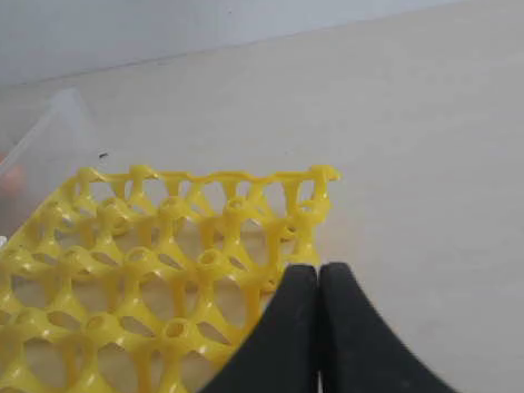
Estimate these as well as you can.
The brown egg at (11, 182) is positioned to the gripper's left.
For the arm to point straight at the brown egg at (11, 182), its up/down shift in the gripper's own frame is 85 mm down.
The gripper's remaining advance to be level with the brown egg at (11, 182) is 268 mm.
